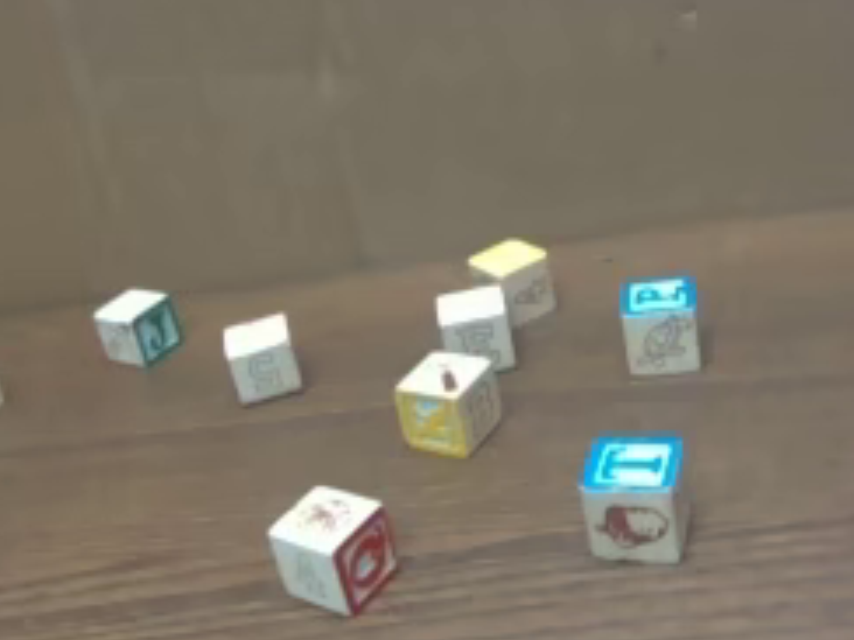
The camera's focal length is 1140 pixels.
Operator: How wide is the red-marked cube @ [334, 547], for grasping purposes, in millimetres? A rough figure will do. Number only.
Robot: 47
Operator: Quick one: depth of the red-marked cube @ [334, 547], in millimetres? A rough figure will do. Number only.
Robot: 378
